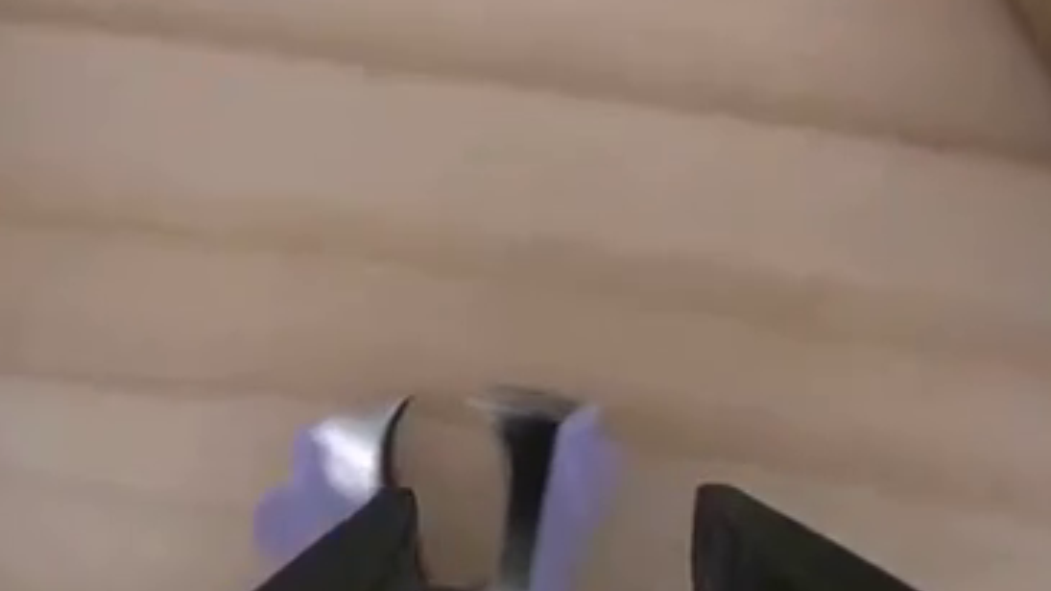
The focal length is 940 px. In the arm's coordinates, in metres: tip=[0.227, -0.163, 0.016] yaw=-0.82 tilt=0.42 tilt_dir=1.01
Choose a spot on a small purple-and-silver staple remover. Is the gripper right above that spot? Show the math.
Small purple-and-silver staple remover: at (462, 563)
Where the gripper would land: (572, 506)
Offset right in the picture ≈ -0.016 m
Offset up in the picture ≈ -0.008 m
Picture right, in the arm's axes = (cos(yaw), sin(yaw)) = (cos(-0.82), sin(-0.82)) = (0.682, -0.731)
Picture up, in the arm's axes = (-sin(yaw), cos(yaw)) = (0.731, 0.682)
Move = offset right · picture right + offset up · picture up = -0.016 · (0.682, -0.731) + (-0.008) · (0.731, 0.682) = (-0.017, 0.006) m
Target = tip + move = (0.227, -0.163) + (-0.017, 0.006) = (0.210, -0.157) m
Length of the move = √((-0.017)² + 0.006²) = 0.018 m
Lined up (within 0.02 m)? 0.018 < 0.02, so yes
